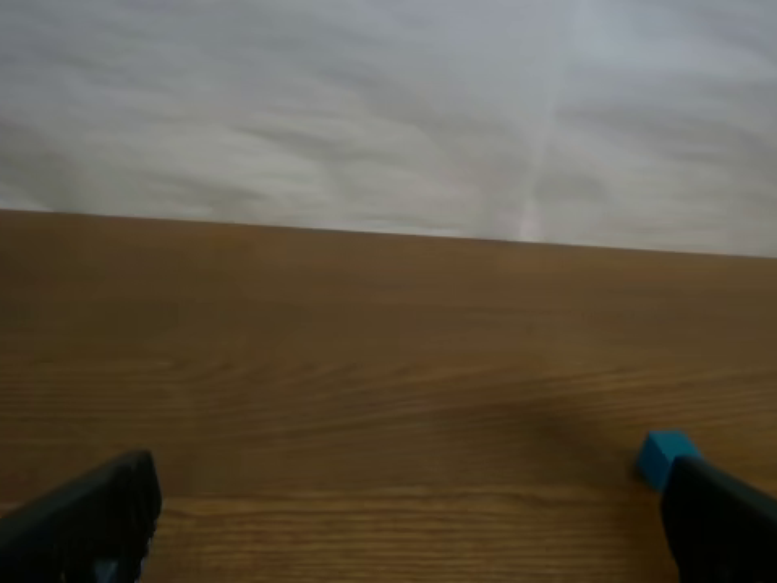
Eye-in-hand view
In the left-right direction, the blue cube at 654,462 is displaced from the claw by 15 cm right.
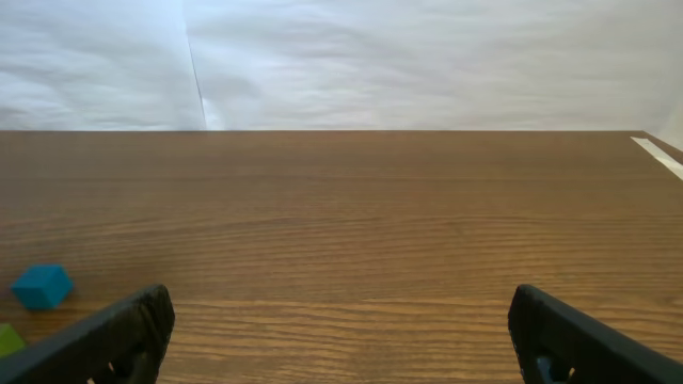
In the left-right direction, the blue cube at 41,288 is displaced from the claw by 26 cm left.
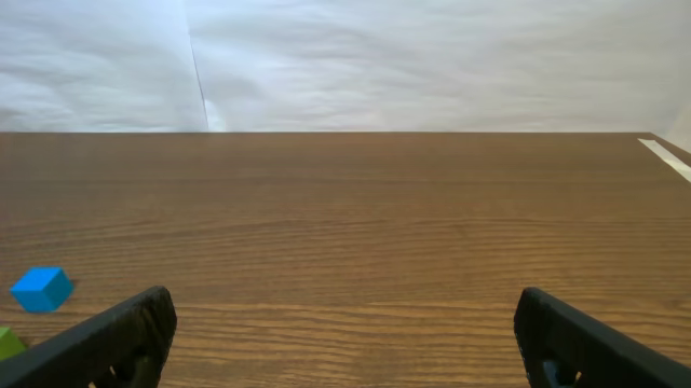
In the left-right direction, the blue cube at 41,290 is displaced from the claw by 25 cm left.
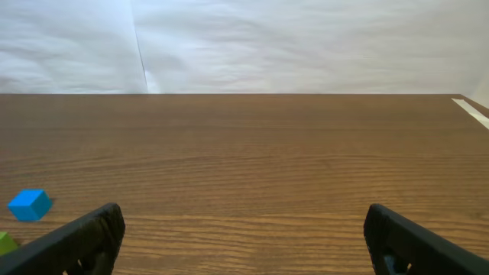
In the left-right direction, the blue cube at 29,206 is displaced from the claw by 26 cm left.
